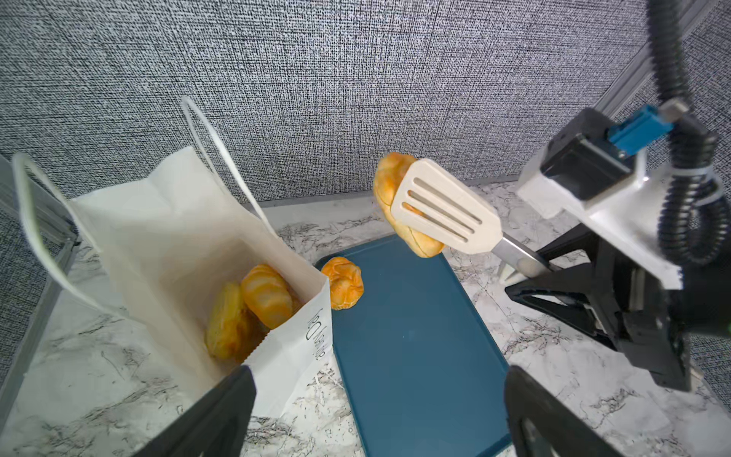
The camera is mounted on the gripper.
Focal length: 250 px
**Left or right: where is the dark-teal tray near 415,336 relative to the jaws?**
Right

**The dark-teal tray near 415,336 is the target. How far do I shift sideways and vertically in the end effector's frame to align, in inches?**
Right: 3 in, down: 10 in

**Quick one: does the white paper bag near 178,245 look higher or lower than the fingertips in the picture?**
Higher

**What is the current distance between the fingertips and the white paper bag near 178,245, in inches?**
13 in

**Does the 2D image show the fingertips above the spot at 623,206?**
No

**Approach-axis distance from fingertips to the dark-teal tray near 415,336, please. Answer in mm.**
266 mm

